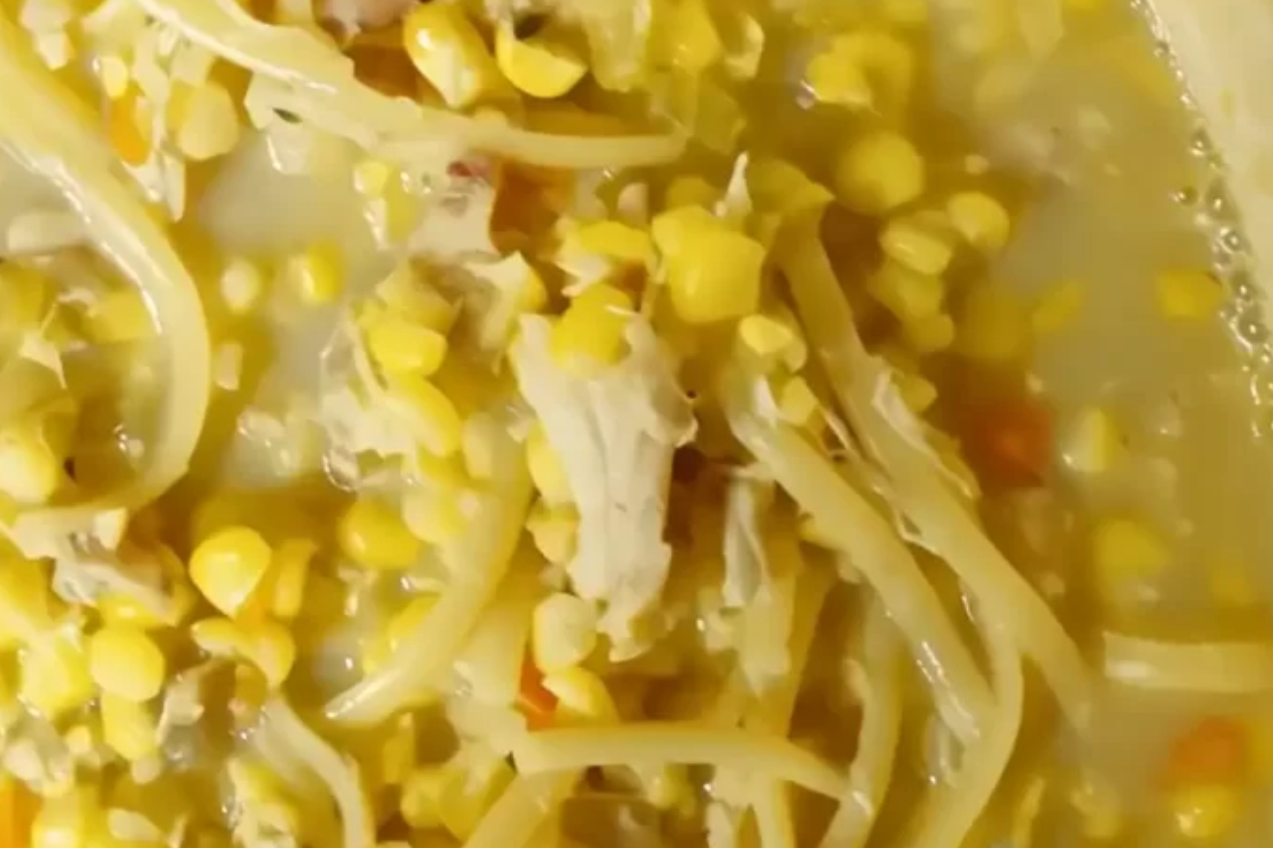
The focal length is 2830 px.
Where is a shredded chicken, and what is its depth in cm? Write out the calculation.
Location: (612, 467)
Edges: (546, 320), (638, 651)
Size in pixels = sqrt((638 - 546)**2 + (651 - 320)**2) = 344 px
Actual size ~ 3.0 cm
Distance = focal length * actual size / size in pixels = 2830 * 3.0 / 344 = 24.7 cm
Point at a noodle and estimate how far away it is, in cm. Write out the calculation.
Location: (929, 482)
Edges: (783, 254), (1078, 721)
Size in pixels = sqrt((1078 - 783)**2 + (721 - 254)**2) = 552 px
Actual size ~ 5.0 cm
Distance = focal length * actual size / size in pixels = 2830 * 5.0 / 552 = 25.6 cm
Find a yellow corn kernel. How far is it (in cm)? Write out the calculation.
Location: (707, 264)
Edges: (666, 213), (745, 313)
Size in pixels = sqrt((745 - 666)**2 + (313 - 213)**2) = 127 px
Actual size ~ 1.1 cm
Distance = focal length * actual size / size in pixels = 2830 * 1.1 / 127 = 24.5 cm
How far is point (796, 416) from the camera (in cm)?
25.1
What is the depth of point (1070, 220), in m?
0.266
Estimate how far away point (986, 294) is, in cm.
26.4
